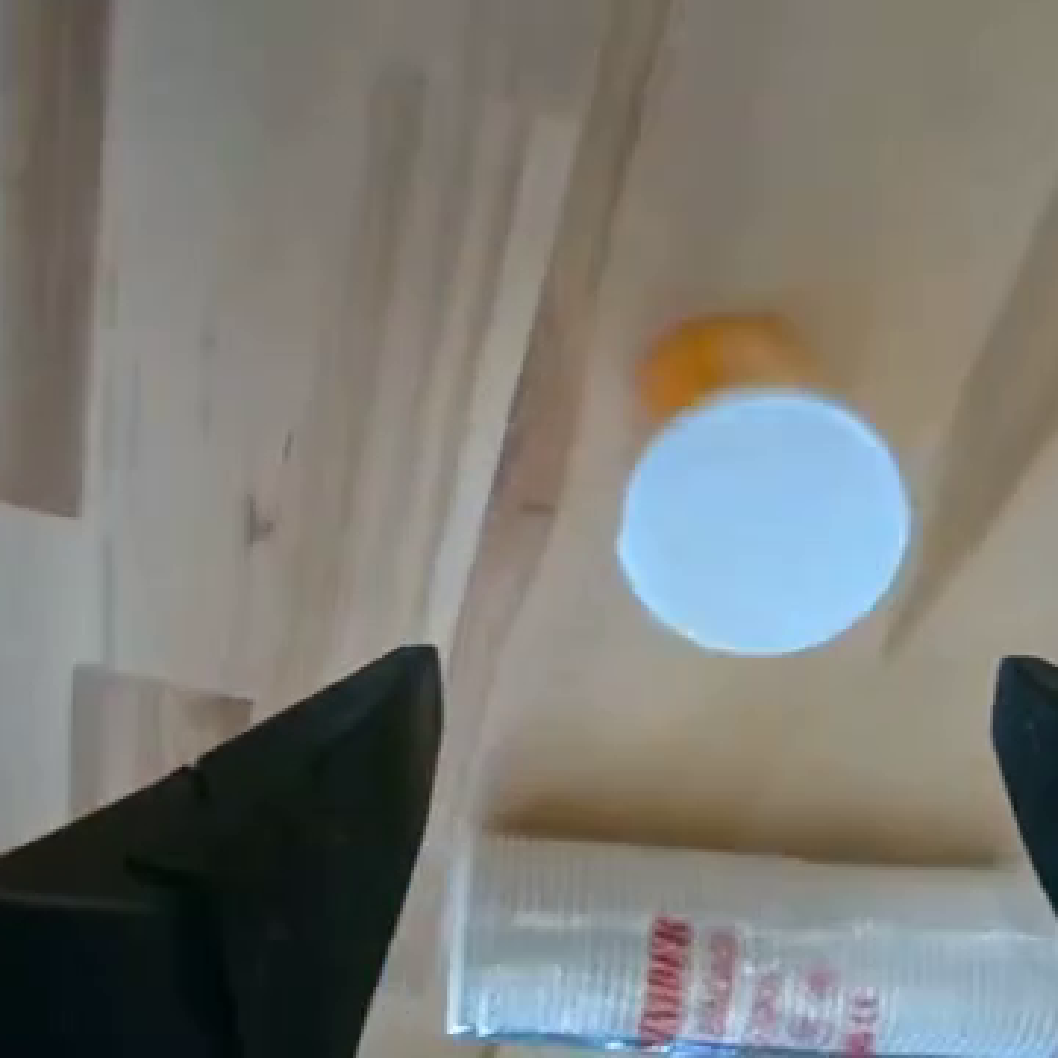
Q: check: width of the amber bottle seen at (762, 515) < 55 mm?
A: Yes
